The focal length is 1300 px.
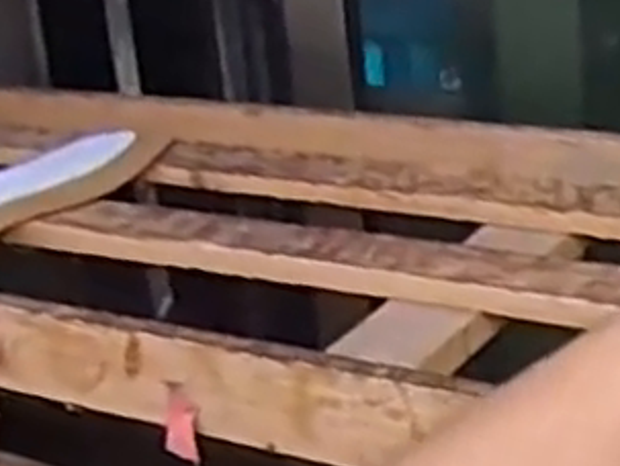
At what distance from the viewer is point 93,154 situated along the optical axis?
68.9 cm

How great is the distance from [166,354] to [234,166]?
189 millimetres

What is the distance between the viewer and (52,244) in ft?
1.982

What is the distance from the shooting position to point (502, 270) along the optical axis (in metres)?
0.507

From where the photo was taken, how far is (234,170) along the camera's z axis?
0.660m

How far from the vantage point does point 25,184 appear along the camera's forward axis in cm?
66.3

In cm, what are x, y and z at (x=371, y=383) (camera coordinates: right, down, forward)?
(2.1, 5.1, 44.2)

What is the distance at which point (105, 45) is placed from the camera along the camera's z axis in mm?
1064

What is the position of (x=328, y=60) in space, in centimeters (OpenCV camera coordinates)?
(1.1, -10.8, 81.4)

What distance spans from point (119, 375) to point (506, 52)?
0.375 meters

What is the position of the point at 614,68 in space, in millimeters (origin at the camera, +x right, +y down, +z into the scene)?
(176, -95, 738)

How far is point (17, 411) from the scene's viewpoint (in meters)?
0.984

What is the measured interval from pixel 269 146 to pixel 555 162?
0.505 feet

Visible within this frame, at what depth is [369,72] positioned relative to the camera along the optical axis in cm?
82.0

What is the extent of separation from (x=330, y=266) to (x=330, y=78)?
29.3cm

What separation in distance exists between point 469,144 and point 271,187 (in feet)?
0.347

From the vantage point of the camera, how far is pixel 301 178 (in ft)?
2.094
